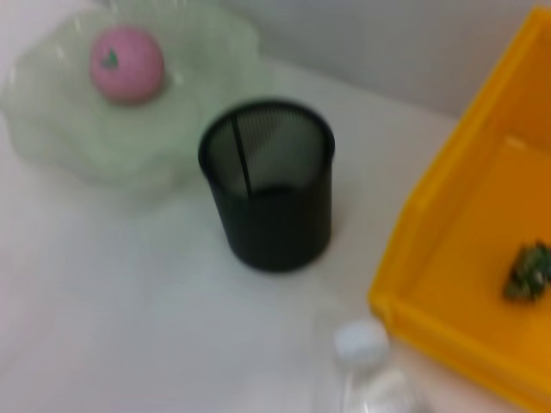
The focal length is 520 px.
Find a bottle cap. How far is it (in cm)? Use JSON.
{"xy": [362, 340], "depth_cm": 34.1}
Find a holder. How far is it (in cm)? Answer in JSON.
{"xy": [271, 198], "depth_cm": 30.0}
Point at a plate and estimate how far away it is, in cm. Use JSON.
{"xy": [52, 113], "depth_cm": 42.3}
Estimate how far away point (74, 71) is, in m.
0.454
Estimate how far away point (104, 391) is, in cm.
33.6
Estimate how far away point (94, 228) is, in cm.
40.6
